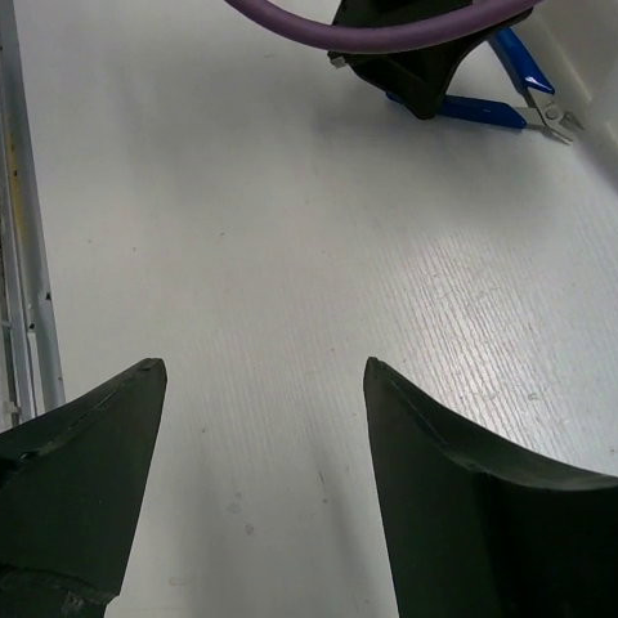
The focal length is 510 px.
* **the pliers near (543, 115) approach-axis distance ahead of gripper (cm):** 21.8
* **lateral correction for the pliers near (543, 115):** right
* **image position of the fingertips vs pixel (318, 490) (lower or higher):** higher
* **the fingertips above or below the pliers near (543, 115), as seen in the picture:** below
